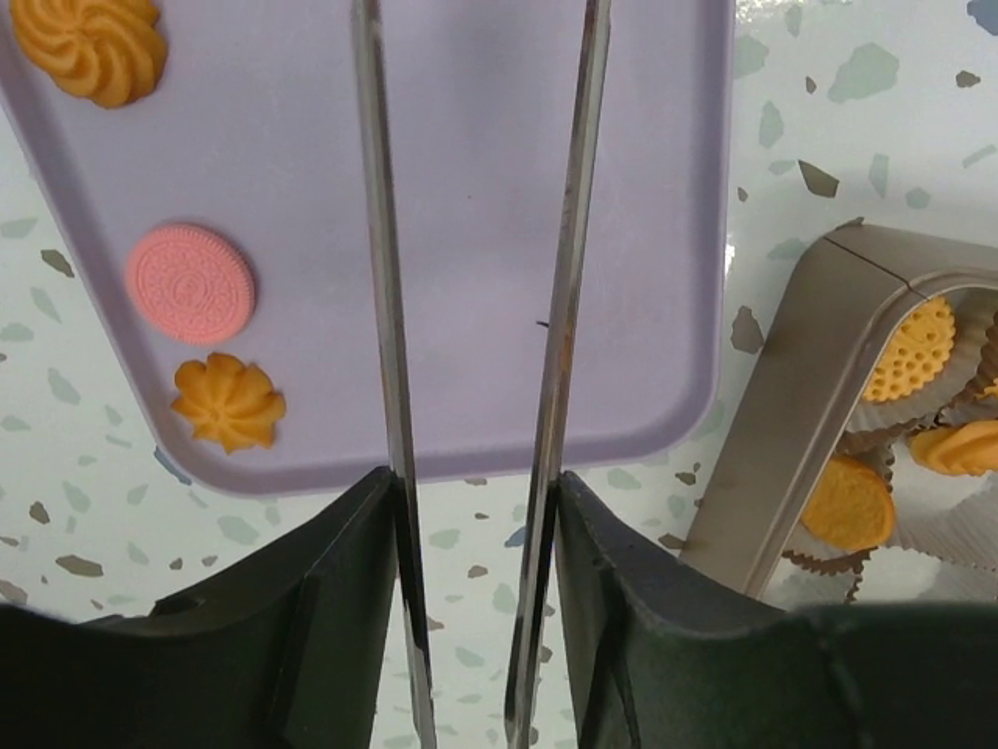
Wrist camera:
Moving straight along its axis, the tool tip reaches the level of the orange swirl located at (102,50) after 11 centimeters.
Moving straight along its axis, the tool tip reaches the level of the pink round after 9 centimeters.
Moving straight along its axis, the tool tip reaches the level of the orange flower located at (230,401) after 7 centimeters.
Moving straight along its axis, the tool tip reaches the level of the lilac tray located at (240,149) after 11 centimeters.
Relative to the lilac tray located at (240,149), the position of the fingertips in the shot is lower.
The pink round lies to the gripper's left.
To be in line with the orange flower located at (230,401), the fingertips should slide 10 centimeters left.
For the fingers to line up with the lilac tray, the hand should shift 8 centimeters left.
